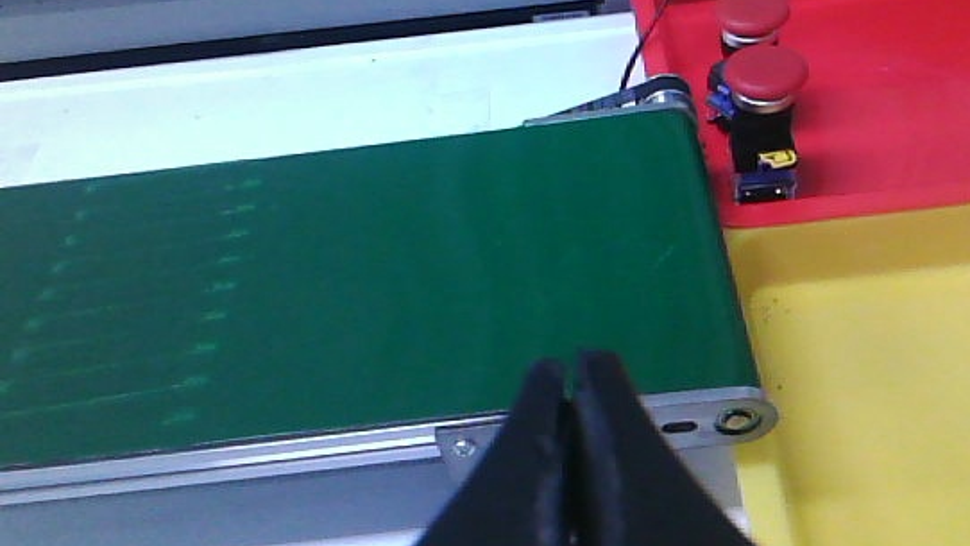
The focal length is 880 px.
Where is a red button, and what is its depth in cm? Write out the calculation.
Pixel: (765, 72)
Endpoints: (723, 73), (808, 73)
Span in pixels = 808 - 723 = 85 px
True span ~ 3.7 cm
Distance = focal length * true span / span in pixels = 880 * 3.7 / 85 = 38.3 cm
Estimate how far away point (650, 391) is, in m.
0.30
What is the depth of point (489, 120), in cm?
52.2
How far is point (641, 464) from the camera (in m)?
0.08
